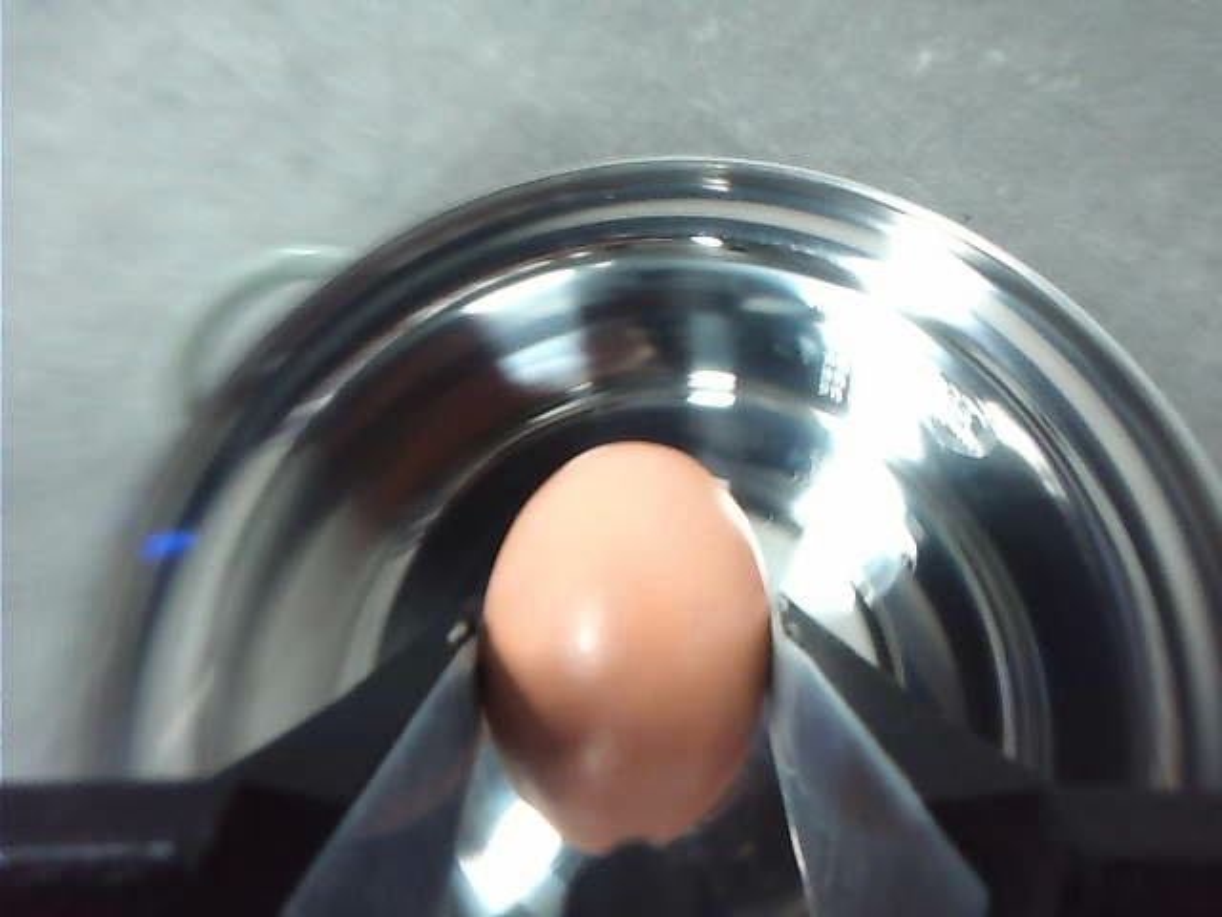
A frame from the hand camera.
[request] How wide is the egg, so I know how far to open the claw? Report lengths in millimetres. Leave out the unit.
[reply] 39
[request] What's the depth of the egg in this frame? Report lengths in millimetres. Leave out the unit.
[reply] 105
